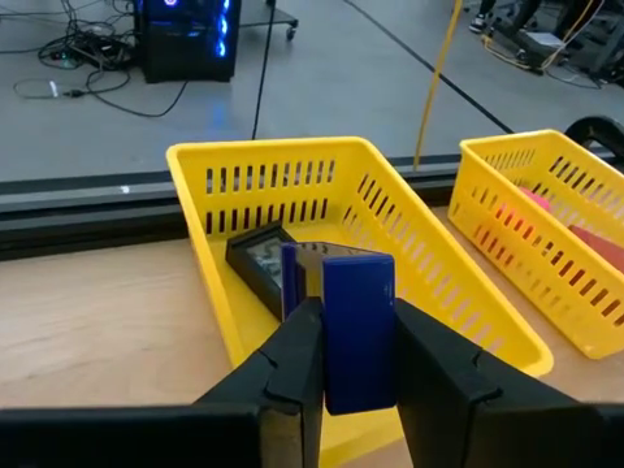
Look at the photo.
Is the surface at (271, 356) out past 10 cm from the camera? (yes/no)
No.
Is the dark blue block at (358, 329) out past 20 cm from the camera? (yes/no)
No.
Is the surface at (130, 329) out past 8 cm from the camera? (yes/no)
Yes.
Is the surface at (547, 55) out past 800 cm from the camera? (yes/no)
No.
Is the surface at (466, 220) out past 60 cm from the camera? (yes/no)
No.
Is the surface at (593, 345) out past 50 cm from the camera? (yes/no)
No.
